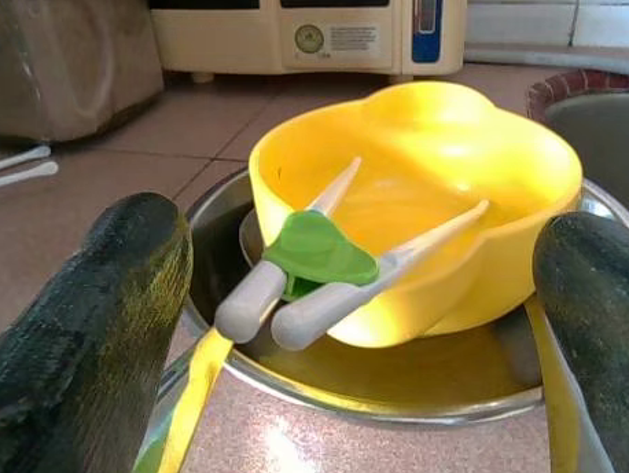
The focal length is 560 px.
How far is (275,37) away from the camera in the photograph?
366mm

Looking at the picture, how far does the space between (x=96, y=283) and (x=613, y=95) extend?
0.437 meters

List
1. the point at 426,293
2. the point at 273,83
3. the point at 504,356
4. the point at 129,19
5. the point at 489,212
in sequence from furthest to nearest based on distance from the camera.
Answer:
the point at 273,83 > the point at 129,19 > the point at 489,212 > the point at 504,356 > the point at 426,293

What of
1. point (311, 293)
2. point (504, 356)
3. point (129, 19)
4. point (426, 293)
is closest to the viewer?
point (311, 293)

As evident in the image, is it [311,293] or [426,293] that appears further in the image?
[426,293]

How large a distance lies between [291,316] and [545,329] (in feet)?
0.147

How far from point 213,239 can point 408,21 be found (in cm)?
21.9

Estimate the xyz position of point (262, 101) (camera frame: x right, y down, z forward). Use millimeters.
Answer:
(-37, -97, 391)

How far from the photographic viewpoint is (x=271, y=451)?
0.526 ft

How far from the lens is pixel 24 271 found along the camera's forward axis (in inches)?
9.59

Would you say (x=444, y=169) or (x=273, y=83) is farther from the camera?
(x=273, y=83)

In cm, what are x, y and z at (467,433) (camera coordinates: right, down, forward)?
(4.3, 5.5, 15.8)

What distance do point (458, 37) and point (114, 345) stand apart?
339mm

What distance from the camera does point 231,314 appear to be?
10.2 centimetres

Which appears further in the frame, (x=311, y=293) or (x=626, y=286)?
(x=311, y=293)

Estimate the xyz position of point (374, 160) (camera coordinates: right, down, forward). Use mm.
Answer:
(26, -33, 237)

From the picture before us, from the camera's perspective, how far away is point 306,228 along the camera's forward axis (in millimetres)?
126

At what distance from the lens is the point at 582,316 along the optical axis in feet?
0.268

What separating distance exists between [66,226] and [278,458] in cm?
17.1

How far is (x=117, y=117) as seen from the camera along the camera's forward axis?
0.351 m

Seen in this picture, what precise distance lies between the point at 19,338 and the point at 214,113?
330 mm

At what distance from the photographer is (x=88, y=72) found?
0.322 meters

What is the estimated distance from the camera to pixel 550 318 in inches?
3.66
